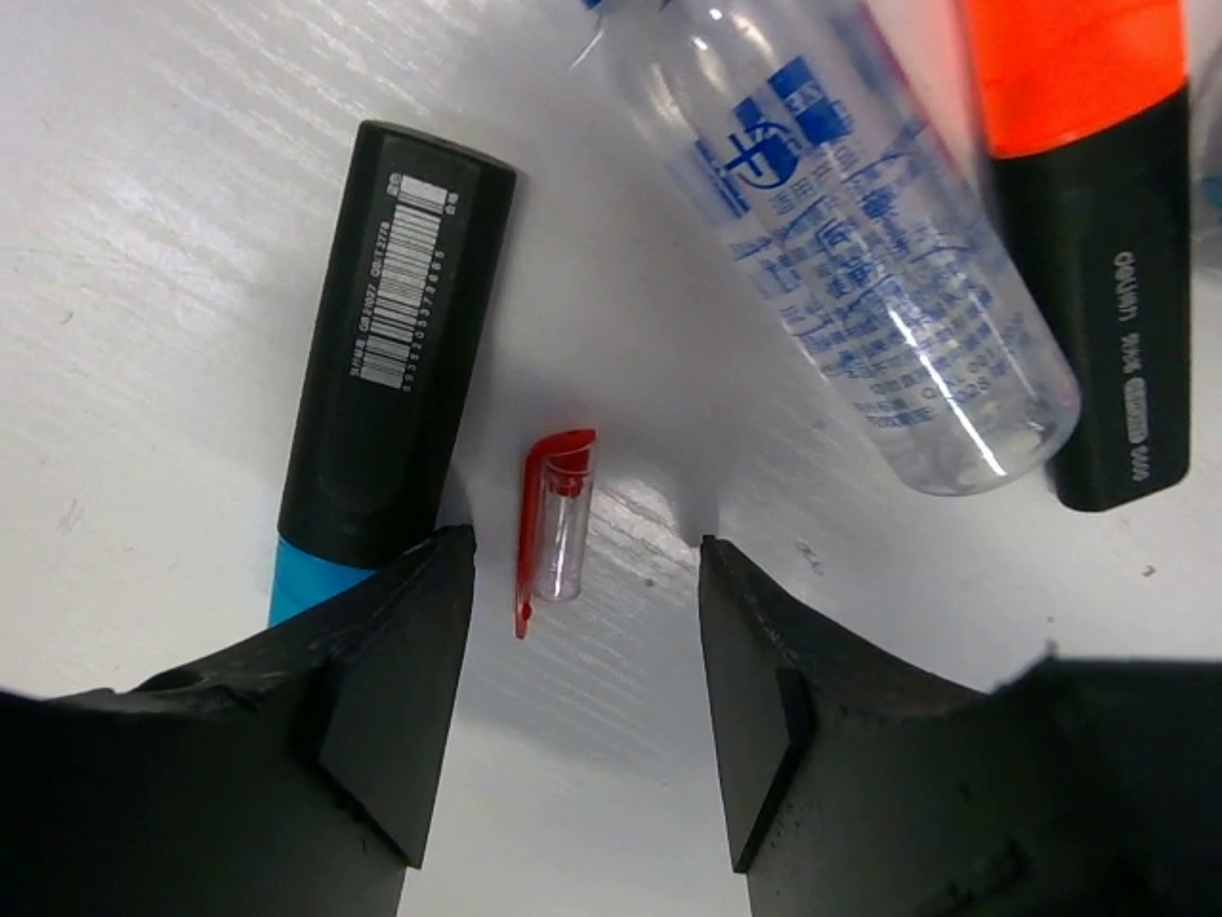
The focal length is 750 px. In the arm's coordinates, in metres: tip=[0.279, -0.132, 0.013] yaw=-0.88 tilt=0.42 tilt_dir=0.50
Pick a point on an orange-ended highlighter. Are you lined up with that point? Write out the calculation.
Orange-ended highlighter: at (1091, 190)
Going straight down, the gripper lands at: (580, 549)
Offset right in the image ≈ 0.075 m
Offset up in the image ≈ 0.070 m
Image right, in the arm's axes = (cos(yaw), sin(yaw)) = (cos(-0.88), sin(-0.88)) = (0.637, -0.771)
Image up, in the arm's axes = (-sin(yaw), cos(yaw)) = (0.771, 0.637)
Move = offset right * image right + offset up * image up = 0.075 * (0.637, -0.771) + 0.070 * (0.771, 0.637) = (0.102, -0.013) m
New position = tip + move = (0.279, -0.132) + (0.102, -0.013) = (0.381, -0.145) m
Distance to move = sqrt(0.102^2 + (-0.013)^2) = 0.103 m
Lined up (within 0.02 m)? 0.103 >= 0.02, so no
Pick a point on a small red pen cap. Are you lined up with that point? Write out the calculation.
Small red pen cap: at (554, 524)
Going straight down, the gripper lands at: (580, 549)
Offset right in the image ≈ -0.005 m
Offset up in the image ≈ 0.007 m
Image right, in the arm's axes = (cos(yaw), sin(yaw)) = (cos(-0.88), sin(-0.88)) = (0.637, -0.771)
Image up, in the arm's axes = (-sin(yaw), cos(yaw)) = (0.771, 0.637)
Move = offset right * image right + offset up * image up = -0.005 * (0.637, -0.771) + 0.007 * (0.771, 0.637) = (0.002, 0.008) m
New position = tip + move = (0.279, -0.132) + (0.002, 0.008) = (0.281, -0.124) m
Distance to move = sqrt(0.002^2 + 0.008^2) = 0.008 m
Lined up (within 0.02 m)? 0.008 < 0.02, so yes
